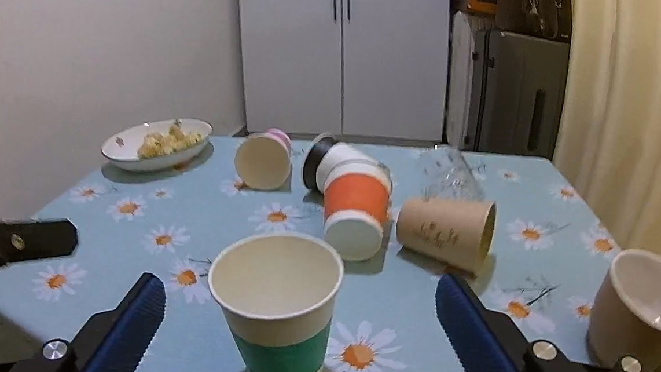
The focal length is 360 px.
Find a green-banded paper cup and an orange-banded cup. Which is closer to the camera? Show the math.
Green-banded paper cup: at (274, 287), depth ≈ 21.8 cm
Orange-banded cup: at (358, 187), depth ≈ 34.7 cm
Comparison: 21.8 < 34.7
Answer: green-banded paper cup
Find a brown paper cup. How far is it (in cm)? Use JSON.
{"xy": [451, 232], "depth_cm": 29.3}
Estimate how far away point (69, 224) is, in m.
0.151
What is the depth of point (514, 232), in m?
0.361
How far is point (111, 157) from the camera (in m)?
0.519
